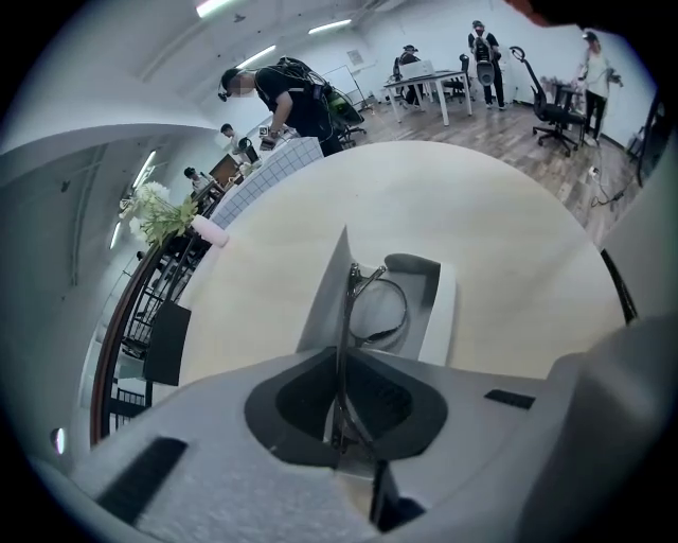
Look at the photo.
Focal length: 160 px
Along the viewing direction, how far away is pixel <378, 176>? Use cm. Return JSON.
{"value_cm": 25.9}
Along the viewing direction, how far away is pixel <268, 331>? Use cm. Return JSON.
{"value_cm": 18.9}
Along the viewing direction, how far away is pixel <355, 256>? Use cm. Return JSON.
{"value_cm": 18.9}
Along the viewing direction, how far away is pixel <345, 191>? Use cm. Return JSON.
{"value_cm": 28.0}
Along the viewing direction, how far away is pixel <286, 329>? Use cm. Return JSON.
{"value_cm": 17.8}
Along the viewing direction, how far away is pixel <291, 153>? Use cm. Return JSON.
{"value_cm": 88.6}
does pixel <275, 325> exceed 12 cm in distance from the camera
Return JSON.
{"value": true}
